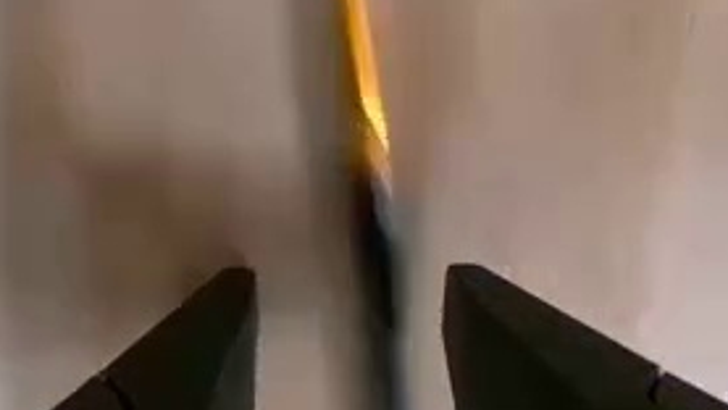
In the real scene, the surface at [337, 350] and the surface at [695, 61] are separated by 61mm, point to point.
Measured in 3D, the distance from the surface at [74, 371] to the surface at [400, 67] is 56mm.
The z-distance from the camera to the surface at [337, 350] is 115mm.
